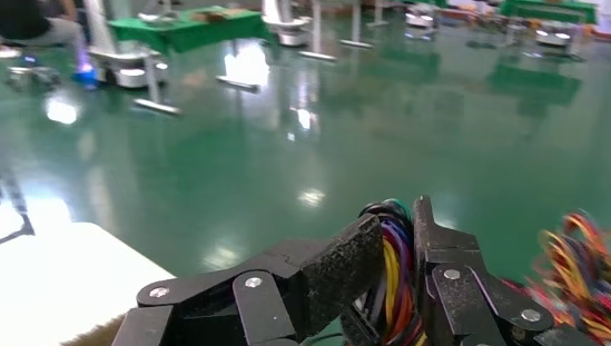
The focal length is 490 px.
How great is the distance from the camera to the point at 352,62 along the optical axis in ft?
18.74

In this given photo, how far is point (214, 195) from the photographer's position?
2.99 metres

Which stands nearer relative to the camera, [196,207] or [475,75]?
[196,207]

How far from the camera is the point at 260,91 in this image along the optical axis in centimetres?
478.4

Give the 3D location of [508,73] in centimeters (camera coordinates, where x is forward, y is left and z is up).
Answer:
(534.3, -230.6, 113.2)

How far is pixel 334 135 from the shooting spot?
377.3cm

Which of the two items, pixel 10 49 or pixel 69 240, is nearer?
pixel 69 240

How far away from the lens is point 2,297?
1.08 meters

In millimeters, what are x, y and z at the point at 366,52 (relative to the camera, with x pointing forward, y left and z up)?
(6164, -787, 1507)

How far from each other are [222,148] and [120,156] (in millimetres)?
673

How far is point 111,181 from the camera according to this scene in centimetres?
318.2

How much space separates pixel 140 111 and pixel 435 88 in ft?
9.02

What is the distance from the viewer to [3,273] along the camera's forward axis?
1159 millimetres

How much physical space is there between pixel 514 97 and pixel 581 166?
1504 mm

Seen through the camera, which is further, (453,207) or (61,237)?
(453,207)

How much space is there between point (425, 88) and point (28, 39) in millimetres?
3676

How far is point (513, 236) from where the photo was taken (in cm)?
253.5

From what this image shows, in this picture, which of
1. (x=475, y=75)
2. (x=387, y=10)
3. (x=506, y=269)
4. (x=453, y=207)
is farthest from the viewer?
(x=387, y=10)

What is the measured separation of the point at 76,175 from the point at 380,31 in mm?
5338

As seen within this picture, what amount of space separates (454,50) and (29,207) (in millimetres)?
5227

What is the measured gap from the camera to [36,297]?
3.543ft

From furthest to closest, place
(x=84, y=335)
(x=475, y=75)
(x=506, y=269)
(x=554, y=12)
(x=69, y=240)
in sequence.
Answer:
(x=554, y=12)
(x=475, y=75)
(x=506, y=269)
(x=69, y=240)
(x=84, y=335)

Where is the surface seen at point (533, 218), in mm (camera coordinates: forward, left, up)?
(2673, -1330, -263)
